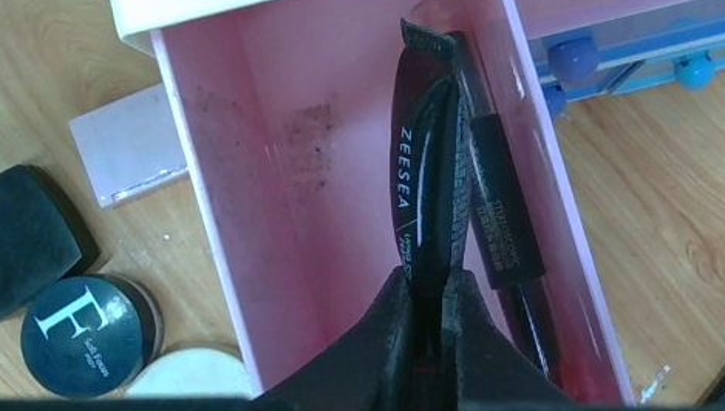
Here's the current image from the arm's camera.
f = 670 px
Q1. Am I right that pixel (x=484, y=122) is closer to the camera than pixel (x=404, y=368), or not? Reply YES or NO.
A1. NO.

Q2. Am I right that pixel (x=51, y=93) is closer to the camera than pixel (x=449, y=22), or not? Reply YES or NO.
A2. NO.

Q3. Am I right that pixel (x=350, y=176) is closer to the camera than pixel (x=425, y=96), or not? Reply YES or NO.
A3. NO.

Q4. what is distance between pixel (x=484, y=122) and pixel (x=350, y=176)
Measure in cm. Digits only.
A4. 4

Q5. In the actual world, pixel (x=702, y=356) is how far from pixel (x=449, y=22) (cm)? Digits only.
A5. 26

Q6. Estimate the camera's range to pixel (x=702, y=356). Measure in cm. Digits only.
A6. 34

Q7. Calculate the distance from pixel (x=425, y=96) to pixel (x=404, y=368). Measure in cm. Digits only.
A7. 5

